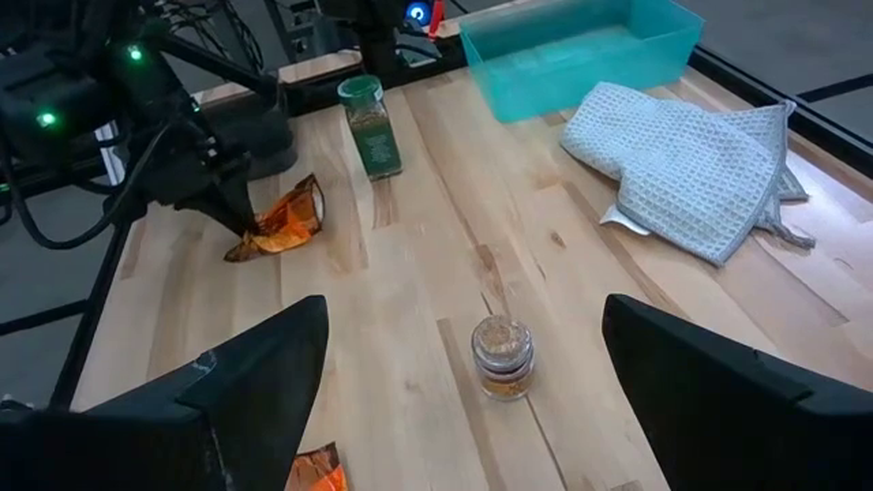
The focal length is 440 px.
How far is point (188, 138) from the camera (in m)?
0.379
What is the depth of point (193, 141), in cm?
38.3
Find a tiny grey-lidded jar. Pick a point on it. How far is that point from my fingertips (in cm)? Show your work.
Where the fingertips would meet: at (478, 318), depth ≈ 10.9 cm
Tiny grey-lidded jar: at (501, 341), depth ≈ 28.2 cm
Ahead = object depth - fingertip depth = 28.2 - 10.9 = 17.3 cm
Right of the fingertips ≈ 3.1 cm
Down from the fingertips ≈ 4.4 cm
Straight-line distance = √(ahead² + right² + down²) = √(17.3² + 3.1² + 4.4²) = 18.1 cm
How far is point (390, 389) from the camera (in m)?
0.336
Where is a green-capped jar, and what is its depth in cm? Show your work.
Location: (359, 90)
Edges: (355, 76), (388, 175)
Apparent size = √((388 - 355)² + (175 - 76)²) = 104 px
Actual size ≈ 11.0 cm
Depth = focal length × actual size / apparent size = 440 × 11.0 / 104 = 46.5 cm
